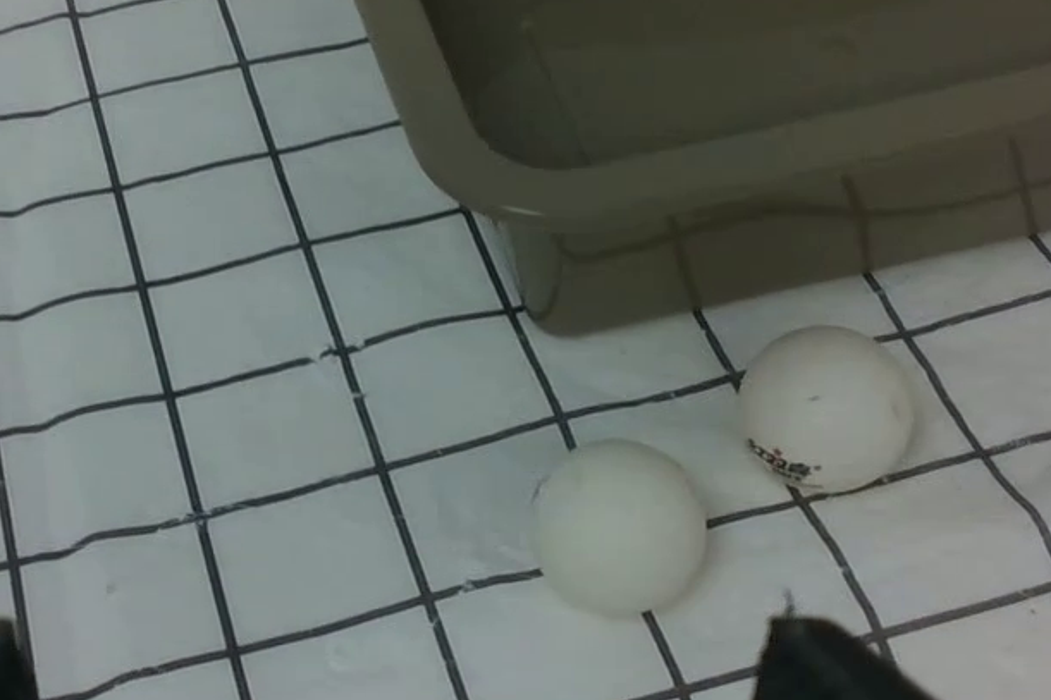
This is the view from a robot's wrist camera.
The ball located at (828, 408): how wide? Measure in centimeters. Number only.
4
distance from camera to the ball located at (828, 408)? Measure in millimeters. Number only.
360
